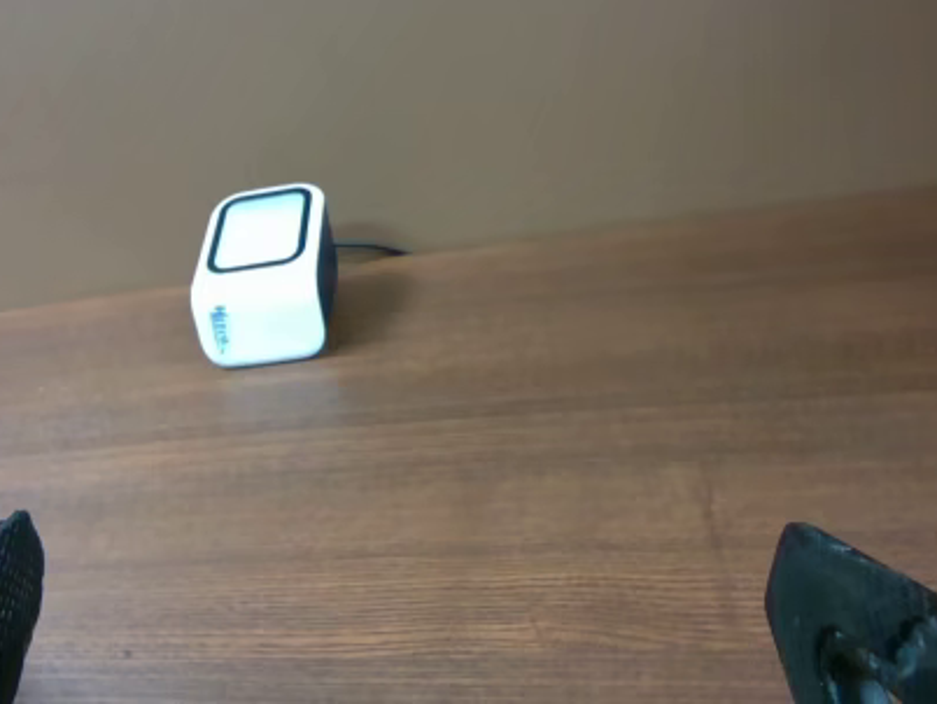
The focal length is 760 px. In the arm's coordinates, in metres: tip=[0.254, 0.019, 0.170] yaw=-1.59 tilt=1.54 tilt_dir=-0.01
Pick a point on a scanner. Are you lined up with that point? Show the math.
Scanner: pixel (262, 278)
Where the gripper would land if lowered straight down: below the image
Gap right in the image ≈ -0.122 m
Gap up in the image ≈ 0.380 m
Image right, in the arm's axes = (cos(yaw), sin(yaw)) = (cos(-1.59), sin(-1.59)) = (-0.019, -1.000)
Image up, in the arm's axes = (-sin(yaw), cos(yaw)) = (1.000, -0.019)
Move = gap right × image right + gap up × image up = -0.122 × (-0.019, -1.000) + 0.380 × (1.000, -0.019) = (0.382, 0.115) m
Goal = tip + move = (0.254, 0.019) + (0.382, 0.115) = (0.636, 0.134) m
Length of the move = √(0.382² + 0.115²) = 0.399 m
Lined up (within 0.02 m)? 0.399 ≥ 0.02, so no
